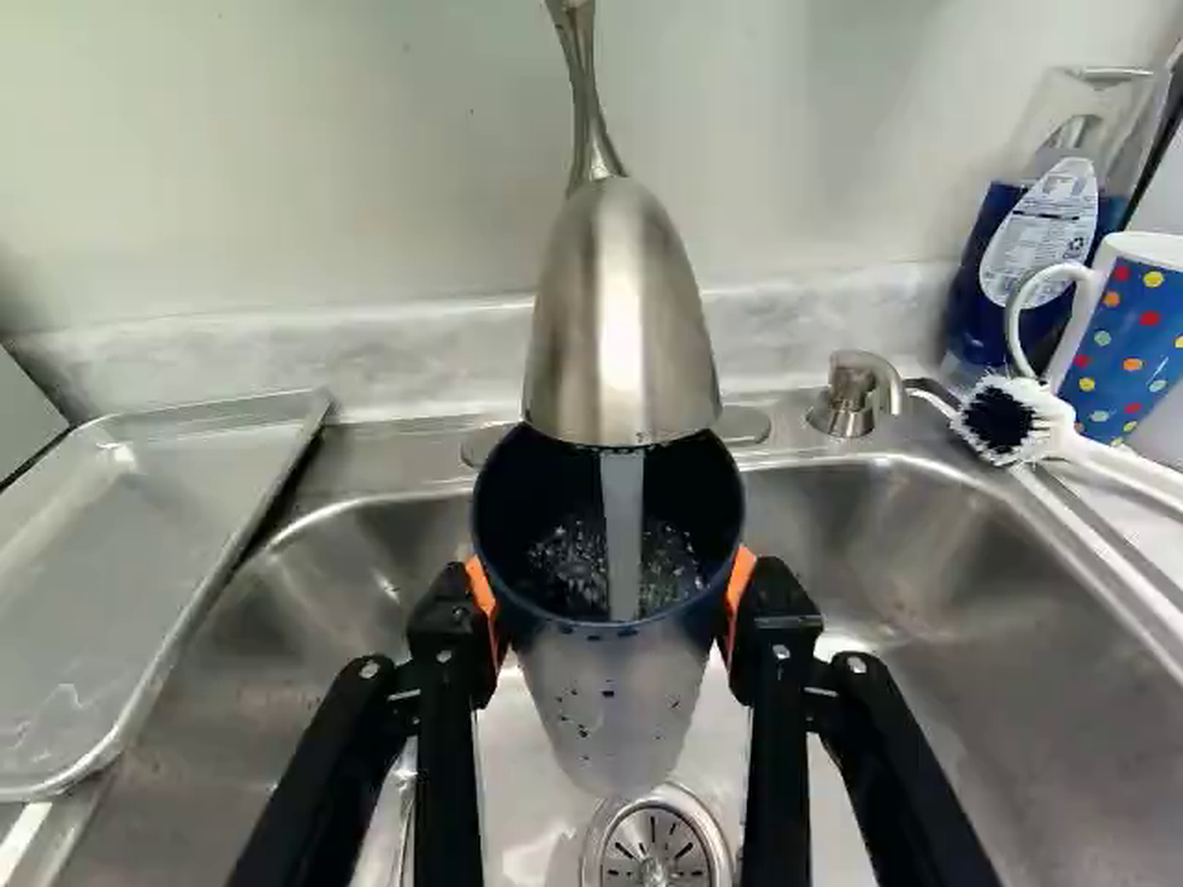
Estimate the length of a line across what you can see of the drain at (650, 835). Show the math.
Real size: about 10.4 cm
Endpoints: (588, 835), (721, 835)
Size in the image = 721 - 588 = 133 px
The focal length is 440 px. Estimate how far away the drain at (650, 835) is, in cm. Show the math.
Distance from the camera = focal length * real size / size in the image = 440 * 10.4 / 133 = 34.4 cm
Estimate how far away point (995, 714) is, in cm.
32.6
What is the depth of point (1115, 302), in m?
0.287
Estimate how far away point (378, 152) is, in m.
0.328
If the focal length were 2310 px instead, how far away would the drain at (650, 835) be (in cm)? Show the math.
Distance from the camera = focal length * real size / size in the image = 2310 * 10.4 / 133 = 180.6 cm
